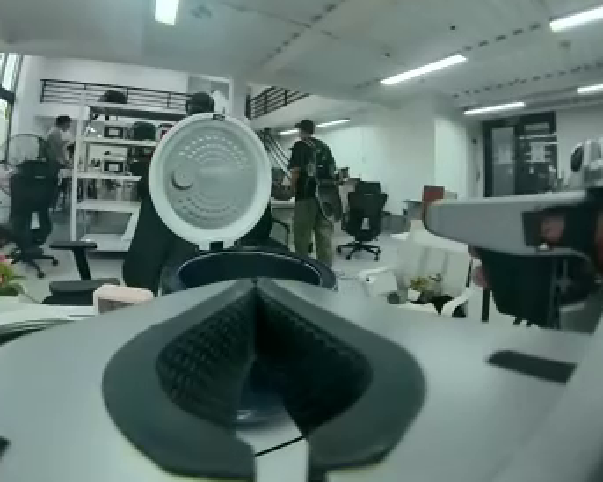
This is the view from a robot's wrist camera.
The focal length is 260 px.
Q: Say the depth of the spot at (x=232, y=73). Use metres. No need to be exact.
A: 3.31 metres
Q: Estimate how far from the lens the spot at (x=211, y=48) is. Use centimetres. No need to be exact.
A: 280 centimetres
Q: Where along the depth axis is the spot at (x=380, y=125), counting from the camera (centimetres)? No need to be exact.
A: 533 centimetres
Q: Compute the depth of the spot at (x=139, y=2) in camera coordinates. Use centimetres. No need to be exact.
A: 157 centimetres
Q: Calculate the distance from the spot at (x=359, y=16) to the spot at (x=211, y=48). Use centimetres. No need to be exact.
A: 206 centimetres
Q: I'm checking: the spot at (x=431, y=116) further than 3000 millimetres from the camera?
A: yes
